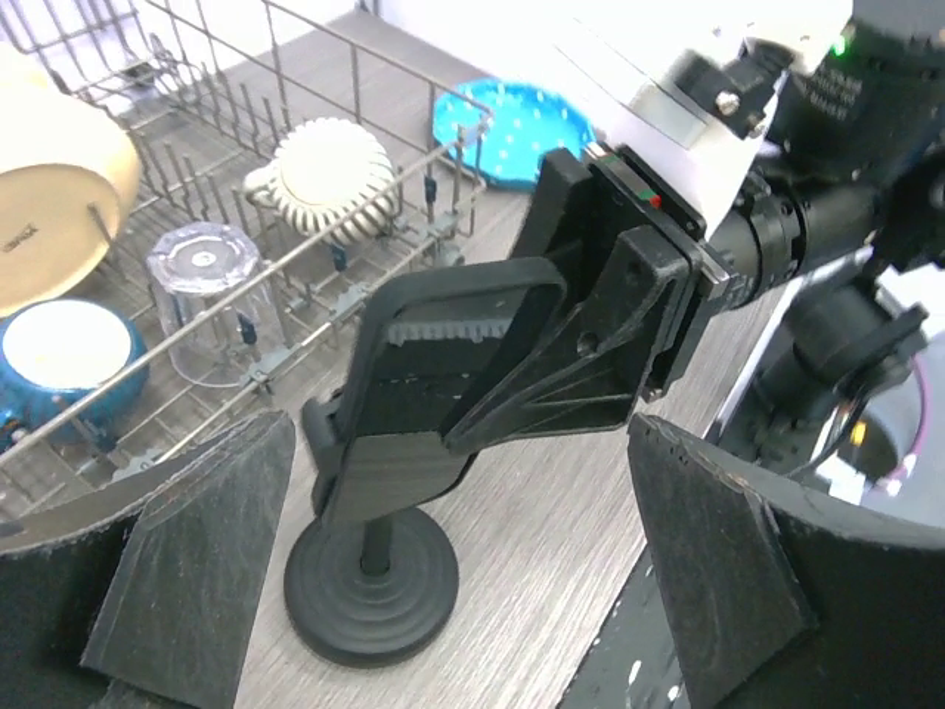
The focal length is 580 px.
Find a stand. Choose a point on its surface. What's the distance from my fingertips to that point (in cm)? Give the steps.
Where the fingertips would meet: at (460, 428), depth ~ 14.9 cm
Stand: at (372, 590), depth ~ 37.6 cm
Ahead = object depth - fingertip depth = 37.6 - 14.9 = 22.7 cm
Right of the fingertips ~ -6.3 cm
Down from the fingertips ~ 13.3 cm
Straight-line distance = sqrt(ahead**2 + right**2 + down**2) = sqrt(22.7**2 + (-6.3)**2 + 13.3**2) = 27.1 cm
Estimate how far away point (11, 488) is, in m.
0.397
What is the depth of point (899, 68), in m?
0.176
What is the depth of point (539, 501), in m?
0.440
